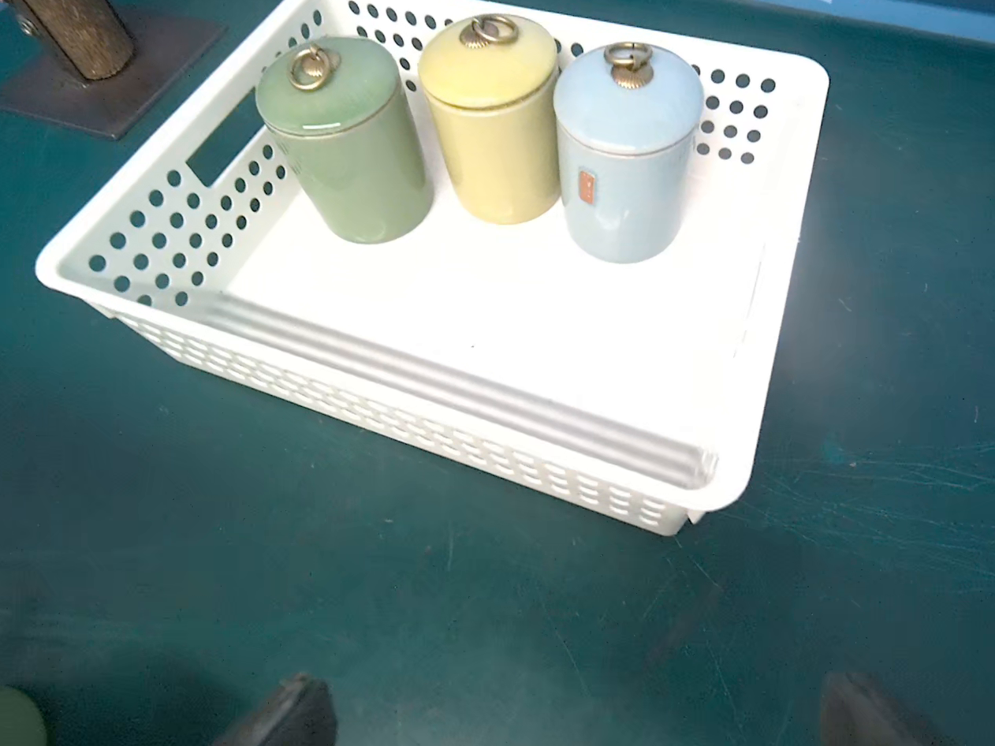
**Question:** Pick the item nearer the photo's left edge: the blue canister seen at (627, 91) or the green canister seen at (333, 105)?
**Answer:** the green canister

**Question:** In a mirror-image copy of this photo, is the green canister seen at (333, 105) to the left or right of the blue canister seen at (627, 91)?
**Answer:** right

